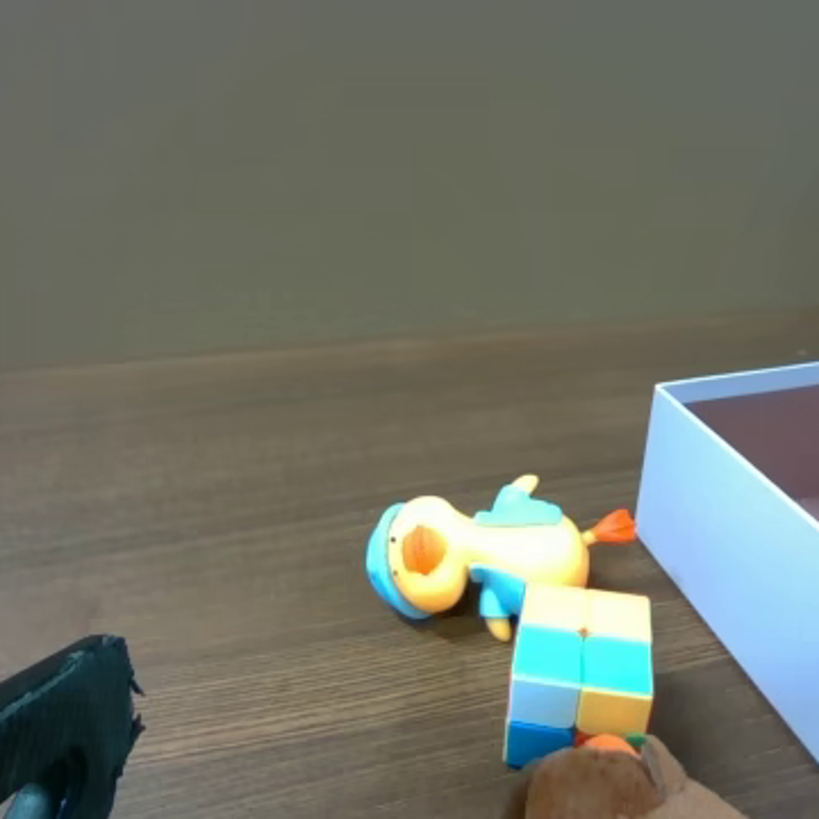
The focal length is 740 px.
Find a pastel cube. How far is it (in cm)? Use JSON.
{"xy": [526, 740], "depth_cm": 26.7}
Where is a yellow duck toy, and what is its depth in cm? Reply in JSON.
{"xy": [513, 547], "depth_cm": 32.6}
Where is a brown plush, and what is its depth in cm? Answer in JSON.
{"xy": [588, 783], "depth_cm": 20.7}
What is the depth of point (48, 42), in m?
0.47
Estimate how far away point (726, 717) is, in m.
0.30
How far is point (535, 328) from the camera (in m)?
0.66
